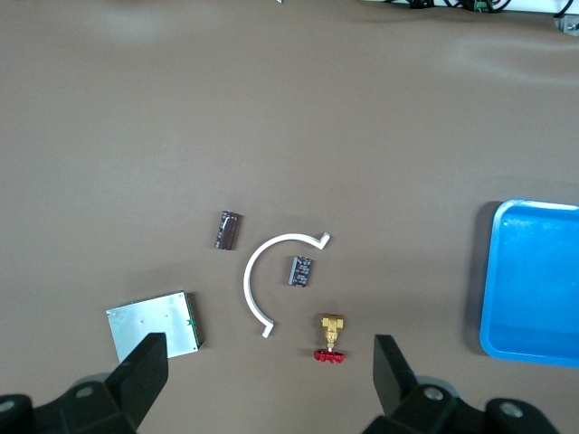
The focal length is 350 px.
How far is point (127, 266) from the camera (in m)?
0.598
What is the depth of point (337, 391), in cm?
59.8
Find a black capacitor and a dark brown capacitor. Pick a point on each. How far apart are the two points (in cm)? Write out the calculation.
Black capacitor: at (301, 270), depth ≈ 58.3 cm
Dark brown capacitor: at (227, 230), depth ≈ 57.4 cm
Gap in the image plane ≈ 13.9 cm
Depth gap = 58.3 − 57.4 = 0.9 cm
Total distance = √(gap in the image plane² + depth gap²) = √(13.9² + 0.9²) = 13.9 cm
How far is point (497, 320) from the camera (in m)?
0.594
